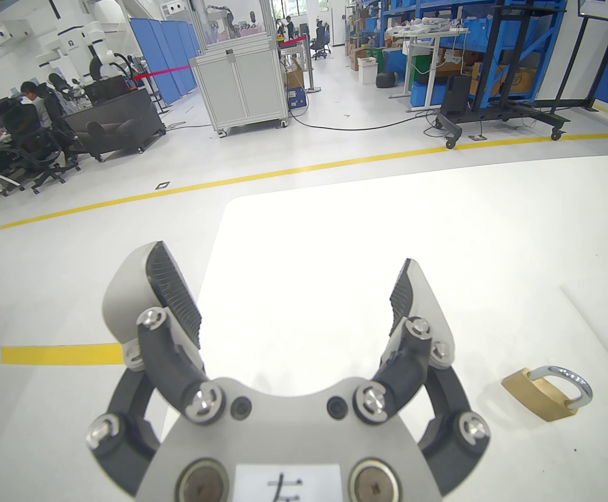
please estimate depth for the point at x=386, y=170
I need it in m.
1.74

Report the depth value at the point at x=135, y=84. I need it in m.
3.01

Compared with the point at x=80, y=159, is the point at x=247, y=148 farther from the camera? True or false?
false

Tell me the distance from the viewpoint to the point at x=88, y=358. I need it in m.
0.96

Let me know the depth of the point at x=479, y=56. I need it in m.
2.03

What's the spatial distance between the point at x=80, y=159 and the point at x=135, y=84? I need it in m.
1.35

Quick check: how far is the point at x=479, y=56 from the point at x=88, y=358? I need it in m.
3.81

